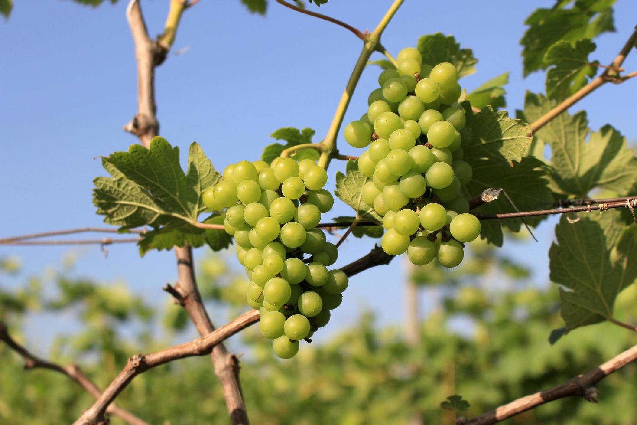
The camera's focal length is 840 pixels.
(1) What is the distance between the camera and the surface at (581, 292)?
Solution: 67.6 centimeters
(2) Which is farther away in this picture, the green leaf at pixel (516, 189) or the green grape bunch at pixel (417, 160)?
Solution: the green leaf
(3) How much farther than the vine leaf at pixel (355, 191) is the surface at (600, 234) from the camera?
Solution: 9.7 centimeters
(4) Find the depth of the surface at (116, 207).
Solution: 61.6 centimeters
